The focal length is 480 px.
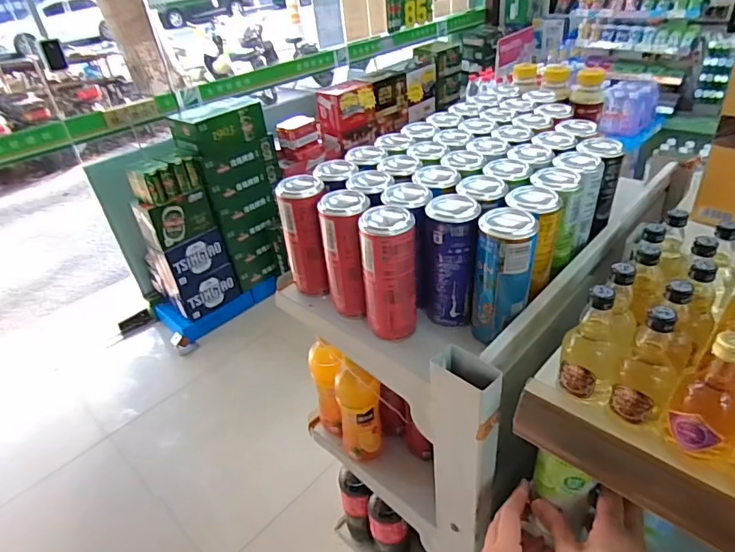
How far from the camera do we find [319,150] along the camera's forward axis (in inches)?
100.34

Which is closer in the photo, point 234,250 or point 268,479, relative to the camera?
point 268,479

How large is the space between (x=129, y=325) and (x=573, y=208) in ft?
8.139

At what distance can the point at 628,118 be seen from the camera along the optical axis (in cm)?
179.7

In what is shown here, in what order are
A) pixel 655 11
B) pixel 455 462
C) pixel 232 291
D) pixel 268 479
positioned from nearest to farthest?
pixel 455 462 < pixel 268 479 < pixel 655 11 < pixel 232 291

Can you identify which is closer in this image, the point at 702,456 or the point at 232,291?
the point at 702,456

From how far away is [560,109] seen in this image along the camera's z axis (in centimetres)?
70.5

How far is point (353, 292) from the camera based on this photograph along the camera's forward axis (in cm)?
56.1

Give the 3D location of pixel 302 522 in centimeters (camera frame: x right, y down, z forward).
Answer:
(-19.8, 75.2, 146.8)

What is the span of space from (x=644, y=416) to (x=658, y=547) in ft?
0.711

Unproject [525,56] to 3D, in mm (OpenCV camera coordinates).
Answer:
(749, -1041, 2255)

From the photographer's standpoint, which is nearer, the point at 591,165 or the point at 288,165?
the point at 591,165

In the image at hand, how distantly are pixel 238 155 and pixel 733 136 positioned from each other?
2.027 m

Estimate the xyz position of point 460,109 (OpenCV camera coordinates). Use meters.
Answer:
(0.147, -0.263, 0.755)

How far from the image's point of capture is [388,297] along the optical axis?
513mm

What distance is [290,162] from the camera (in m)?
2.559

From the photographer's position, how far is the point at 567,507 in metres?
0.453

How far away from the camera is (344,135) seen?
272.3 cm

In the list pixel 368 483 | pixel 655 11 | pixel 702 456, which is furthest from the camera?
pixel 655 11

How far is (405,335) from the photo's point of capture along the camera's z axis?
53.9 cm

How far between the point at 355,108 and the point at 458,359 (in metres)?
2.371

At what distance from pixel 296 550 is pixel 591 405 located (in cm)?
133.1

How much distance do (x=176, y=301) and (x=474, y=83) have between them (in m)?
1.778
